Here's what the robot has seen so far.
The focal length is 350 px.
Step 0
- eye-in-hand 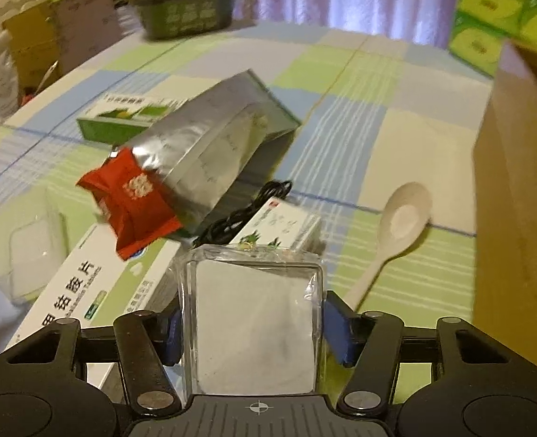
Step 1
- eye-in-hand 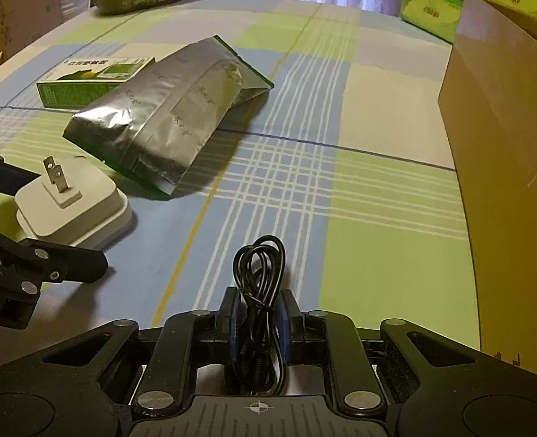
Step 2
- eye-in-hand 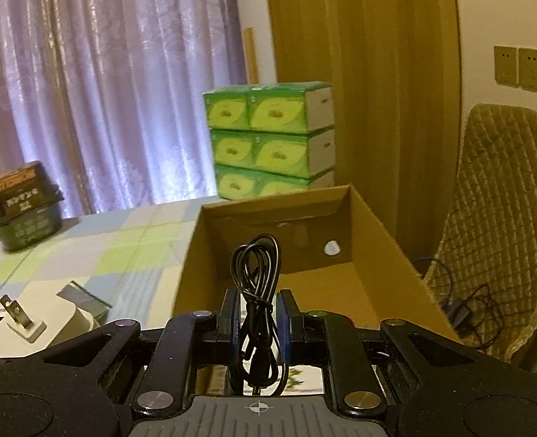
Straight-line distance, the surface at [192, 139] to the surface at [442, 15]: 120 centimeters.
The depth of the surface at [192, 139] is 160 centimeters.
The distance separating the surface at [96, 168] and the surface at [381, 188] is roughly 131 centimeters.
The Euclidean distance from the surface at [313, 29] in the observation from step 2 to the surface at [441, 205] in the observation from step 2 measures 61 centimeters.
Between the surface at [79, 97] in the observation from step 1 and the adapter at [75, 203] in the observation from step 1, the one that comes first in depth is the adapter at [75, 203] in the observation from step 1.
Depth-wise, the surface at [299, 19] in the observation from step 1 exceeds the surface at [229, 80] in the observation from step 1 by 24 centimeters.
